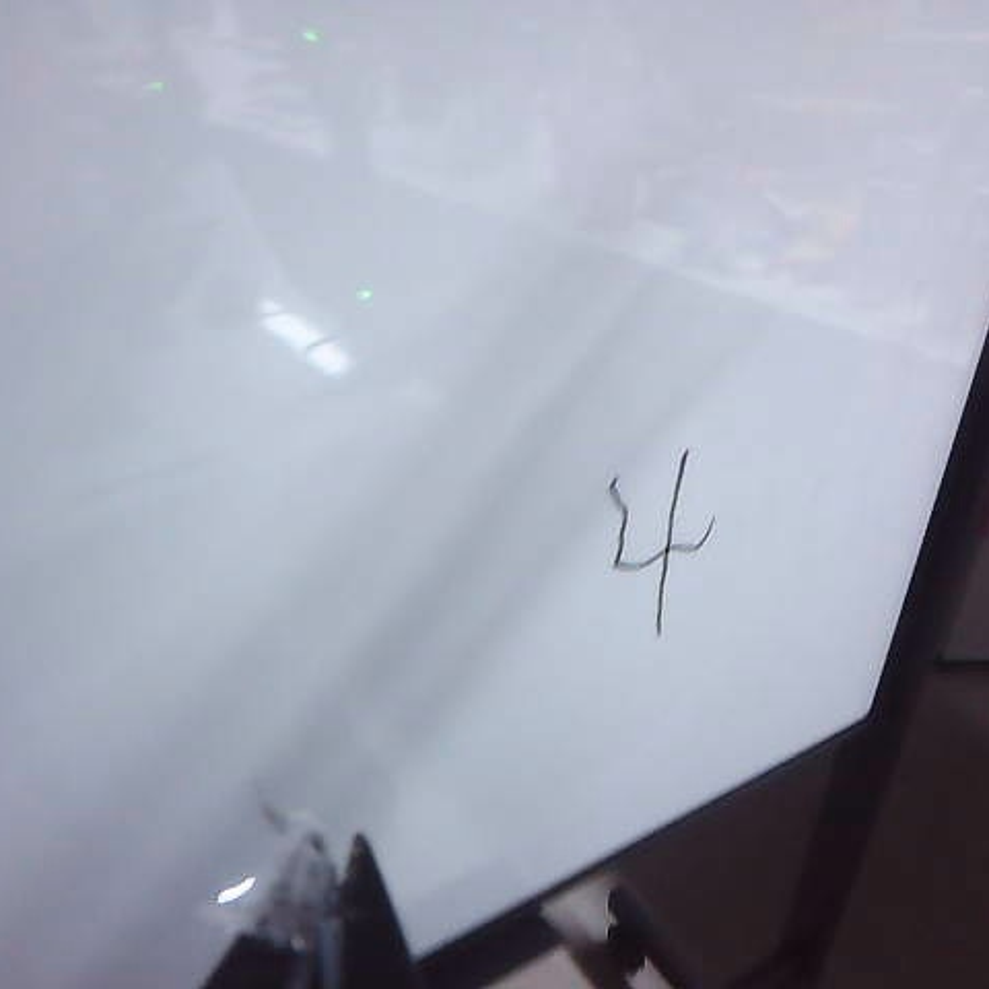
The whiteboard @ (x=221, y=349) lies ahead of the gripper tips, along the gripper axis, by 24 centimetres.
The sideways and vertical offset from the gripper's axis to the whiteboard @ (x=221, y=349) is 6 centimetres to the left and 3 centimetres down.
